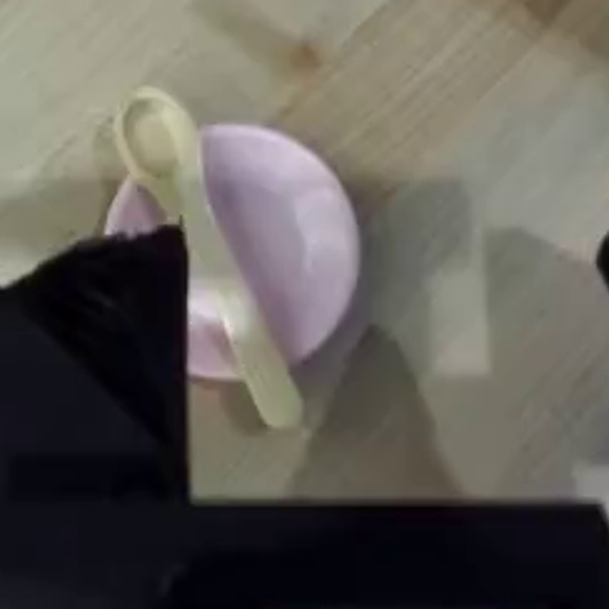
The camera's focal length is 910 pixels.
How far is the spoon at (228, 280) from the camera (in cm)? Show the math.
True size ~ 11.1 cm
Edge pixels: (135, 94), (299, 422)
Size in pixels = sqrt((299 - 135)**2 + (422 - 94)**2) = 367 px
Distance from the camera = focal length * true size / size in pixels = 910 * 11.1 / 367 = 27.5 cm
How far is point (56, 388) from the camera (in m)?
0.148
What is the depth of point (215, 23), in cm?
30.4
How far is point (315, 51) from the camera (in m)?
0.304
